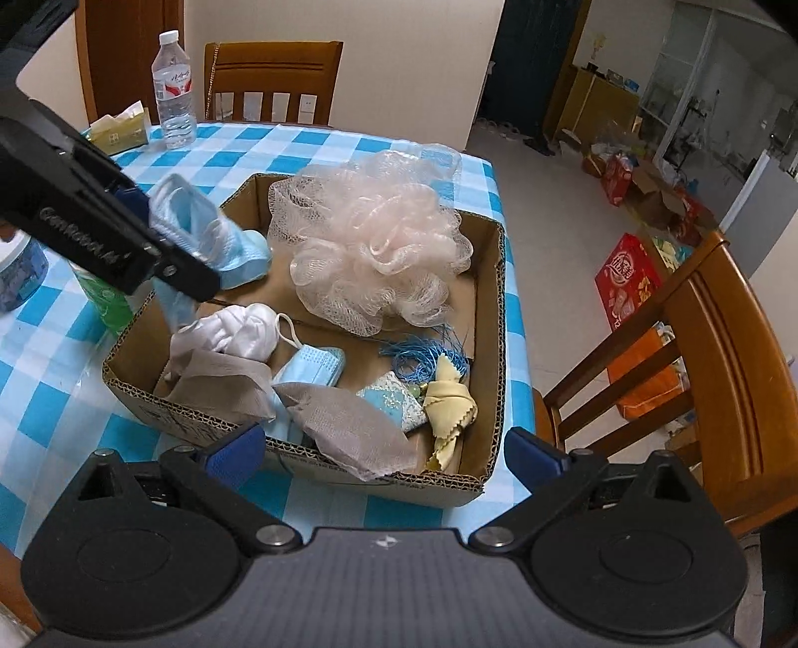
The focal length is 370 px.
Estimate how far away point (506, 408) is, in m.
0.302
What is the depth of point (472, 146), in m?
2.465
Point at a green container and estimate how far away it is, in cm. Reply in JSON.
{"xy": [107, 298], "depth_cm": 22.5}
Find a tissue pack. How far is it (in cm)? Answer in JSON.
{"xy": [119, 127], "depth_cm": 46.5}
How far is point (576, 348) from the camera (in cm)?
140.6
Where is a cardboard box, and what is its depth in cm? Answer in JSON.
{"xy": [492, 349], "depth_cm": 26.1}
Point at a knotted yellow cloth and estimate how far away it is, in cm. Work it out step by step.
Location: (449, 404)
Opposite edges: (426, 414), (477, 410)
Size in pixels = sqrt((477 - 426)**2 + (414 - 410)**2) = 51 px
True size ~ 3.6 cm
Depth = focal length * true size / size in pixels = 370 * 3.6 / 51 = 26.1 cm
